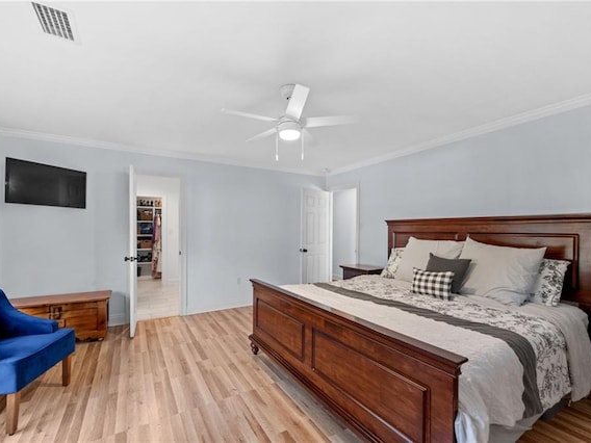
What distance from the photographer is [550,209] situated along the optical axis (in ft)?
9.42

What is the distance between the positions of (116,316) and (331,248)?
3937 mm

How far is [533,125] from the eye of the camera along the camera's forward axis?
298cm

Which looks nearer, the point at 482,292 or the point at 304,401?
the point at 304,401

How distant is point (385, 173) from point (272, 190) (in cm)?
196

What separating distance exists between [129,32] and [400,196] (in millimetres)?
3748

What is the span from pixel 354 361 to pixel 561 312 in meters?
1.81

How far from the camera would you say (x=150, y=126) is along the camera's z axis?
325 centimetres

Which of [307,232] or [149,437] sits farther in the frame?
[307,232]

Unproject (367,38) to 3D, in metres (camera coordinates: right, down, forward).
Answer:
(0.43, -1.10, 1.77)

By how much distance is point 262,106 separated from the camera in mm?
2728

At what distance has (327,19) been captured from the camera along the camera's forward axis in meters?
1.59

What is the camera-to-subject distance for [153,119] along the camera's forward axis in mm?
3038

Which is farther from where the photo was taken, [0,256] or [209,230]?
[209,230]

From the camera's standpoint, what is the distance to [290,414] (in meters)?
2.09

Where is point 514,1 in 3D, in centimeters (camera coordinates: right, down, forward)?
(111, -112, 151)

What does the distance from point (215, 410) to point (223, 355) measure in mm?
934

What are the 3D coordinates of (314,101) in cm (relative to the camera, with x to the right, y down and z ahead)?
(17, -108, 261)

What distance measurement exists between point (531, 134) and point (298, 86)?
2577 mm

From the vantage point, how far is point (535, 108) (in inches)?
113

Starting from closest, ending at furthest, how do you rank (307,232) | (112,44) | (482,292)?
(112,44)
(482,292)
(307,232)

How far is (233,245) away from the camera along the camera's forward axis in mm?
4853

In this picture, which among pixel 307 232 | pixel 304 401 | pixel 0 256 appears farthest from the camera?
pixel 307 232
